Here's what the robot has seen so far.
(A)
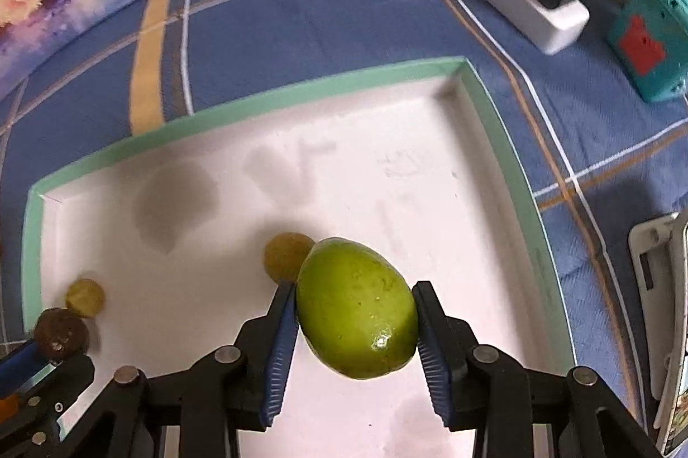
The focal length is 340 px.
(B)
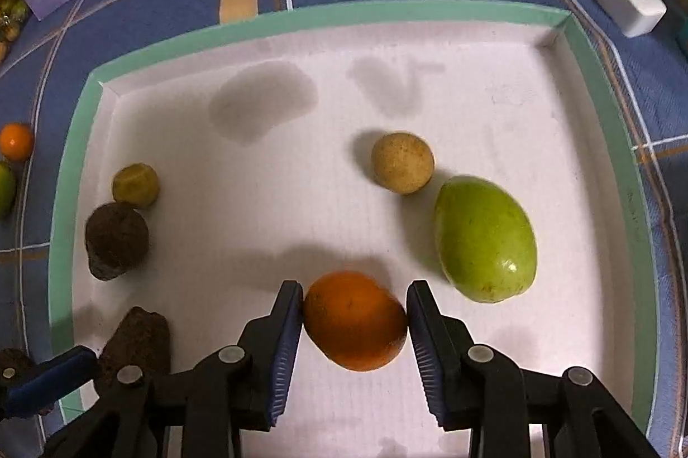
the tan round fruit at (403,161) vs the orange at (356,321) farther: tan round fruit
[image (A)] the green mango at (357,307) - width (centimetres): 4
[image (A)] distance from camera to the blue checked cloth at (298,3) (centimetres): 21
